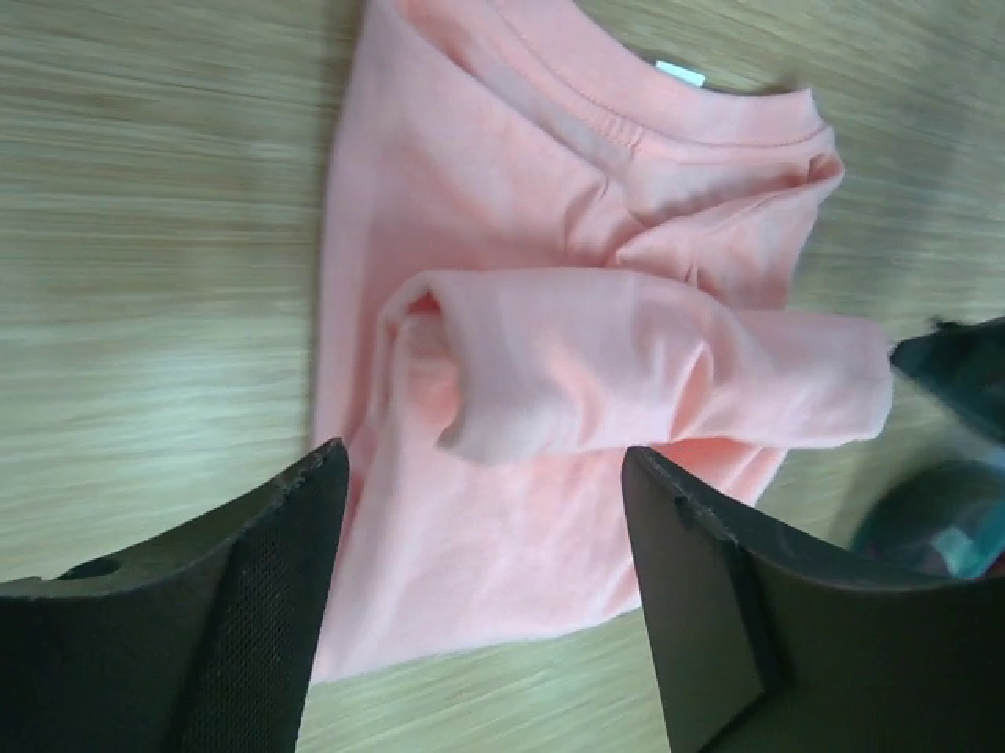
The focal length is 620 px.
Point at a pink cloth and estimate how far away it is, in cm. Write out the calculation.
Pixel: (567, 231)
Edge pixels: (603, 33), (603, 620)
Span in the image = 620 - 33 = 587 px
True span ≈ 22.9 cm
Depth = focal length × true span / span in the image = 620 × 22.9 / 587 = 24.2 cm
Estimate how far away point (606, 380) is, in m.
0.19
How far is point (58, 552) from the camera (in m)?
0.18
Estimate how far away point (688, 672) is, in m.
0.10
